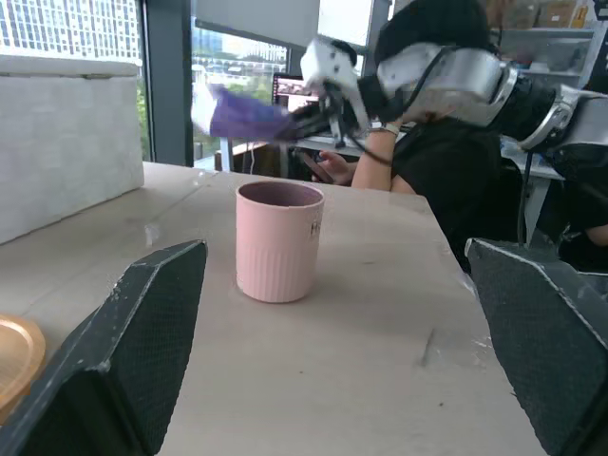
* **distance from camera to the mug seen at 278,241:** 31 cm
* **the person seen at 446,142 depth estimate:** 83 cm
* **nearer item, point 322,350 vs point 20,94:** point 322,350
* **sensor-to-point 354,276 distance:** 40 cm
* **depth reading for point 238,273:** 35 cm
